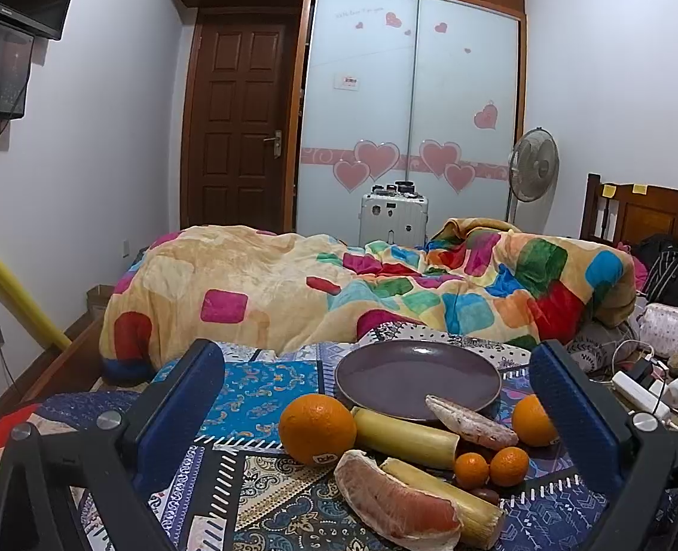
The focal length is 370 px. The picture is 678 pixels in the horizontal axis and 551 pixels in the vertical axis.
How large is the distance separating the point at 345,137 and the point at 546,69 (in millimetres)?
1383

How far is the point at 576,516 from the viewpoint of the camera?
199 millimetres

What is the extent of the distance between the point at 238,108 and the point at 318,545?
282.0cm

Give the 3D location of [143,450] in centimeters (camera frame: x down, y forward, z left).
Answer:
(4.0, 6.8, 4.5)

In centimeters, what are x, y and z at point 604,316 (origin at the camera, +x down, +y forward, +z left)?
(12.3, 74.9, -66.3)

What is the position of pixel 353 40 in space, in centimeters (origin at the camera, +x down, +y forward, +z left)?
(-143.0, 192.6, -6.0)

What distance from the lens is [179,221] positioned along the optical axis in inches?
107.74

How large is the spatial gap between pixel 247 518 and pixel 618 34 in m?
2.155

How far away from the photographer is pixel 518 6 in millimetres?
1845

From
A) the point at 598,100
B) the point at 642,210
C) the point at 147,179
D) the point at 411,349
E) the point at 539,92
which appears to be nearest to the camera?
the point at 411,349

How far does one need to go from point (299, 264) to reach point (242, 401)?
0.627m

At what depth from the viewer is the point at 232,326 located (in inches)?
25.98

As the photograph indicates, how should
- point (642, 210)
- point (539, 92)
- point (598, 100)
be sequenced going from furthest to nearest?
point (539, 92)
point (598, 100)
point (642, 210)

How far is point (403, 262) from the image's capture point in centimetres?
119.9

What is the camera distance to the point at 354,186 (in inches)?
86.75

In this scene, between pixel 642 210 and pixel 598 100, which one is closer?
pixel 642 210

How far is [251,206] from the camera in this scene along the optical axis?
2.735 m

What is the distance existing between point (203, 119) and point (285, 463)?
278.3cm

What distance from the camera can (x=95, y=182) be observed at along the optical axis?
4.989 feet

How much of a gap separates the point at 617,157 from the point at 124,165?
8.719 feet

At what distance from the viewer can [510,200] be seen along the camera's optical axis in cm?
209.6

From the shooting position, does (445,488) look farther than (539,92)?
No

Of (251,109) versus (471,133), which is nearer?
(471,133)
